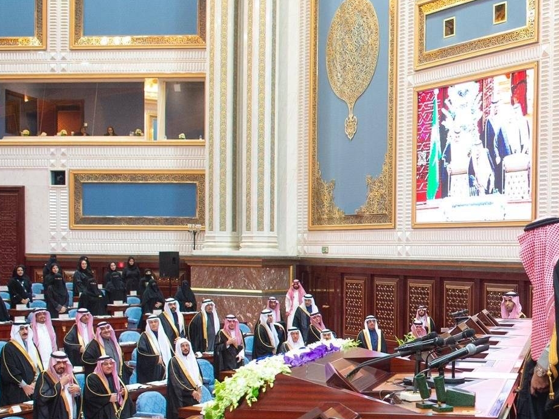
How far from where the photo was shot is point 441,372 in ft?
13.3

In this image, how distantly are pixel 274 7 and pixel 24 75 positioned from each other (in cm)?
663

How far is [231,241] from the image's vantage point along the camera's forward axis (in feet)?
56.4

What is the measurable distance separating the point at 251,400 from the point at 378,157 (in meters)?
12.0

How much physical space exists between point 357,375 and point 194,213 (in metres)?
14.8

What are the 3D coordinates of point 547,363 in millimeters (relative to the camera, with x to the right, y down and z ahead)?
(1390, 798, 4345)

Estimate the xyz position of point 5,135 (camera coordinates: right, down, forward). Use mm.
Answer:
(-6674, -1806, 20051)

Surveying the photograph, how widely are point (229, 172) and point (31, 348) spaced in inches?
307

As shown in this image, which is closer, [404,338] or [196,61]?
[404,338]

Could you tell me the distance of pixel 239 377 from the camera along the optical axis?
3.76 metres

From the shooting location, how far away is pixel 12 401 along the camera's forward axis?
30.7 feet

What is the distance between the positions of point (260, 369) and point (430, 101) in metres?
11.0

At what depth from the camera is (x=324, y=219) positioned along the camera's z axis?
54.6 ft

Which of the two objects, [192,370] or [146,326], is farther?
[146,326]

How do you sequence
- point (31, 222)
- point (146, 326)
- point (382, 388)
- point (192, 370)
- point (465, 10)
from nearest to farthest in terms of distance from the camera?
point (382, 388) < point (192, 370) < point (146, 326) < point (465, 10) < point (31, 222)

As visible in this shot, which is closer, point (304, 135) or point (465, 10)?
point (465, 10)

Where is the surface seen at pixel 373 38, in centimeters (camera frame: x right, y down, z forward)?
(174, -316, 1540)

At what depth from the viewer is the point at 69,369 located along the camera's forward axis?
821 centimetres

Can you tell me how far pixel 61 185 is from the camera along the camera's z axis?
19509mm

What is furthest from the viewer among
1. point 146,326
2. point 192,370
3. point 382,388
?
point 146,326

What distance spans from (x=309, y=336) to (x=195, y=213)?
21.1ft

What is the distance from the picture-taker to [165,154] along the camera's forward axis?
63.5ft

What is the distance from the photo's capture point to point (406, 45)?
14689 millimetres
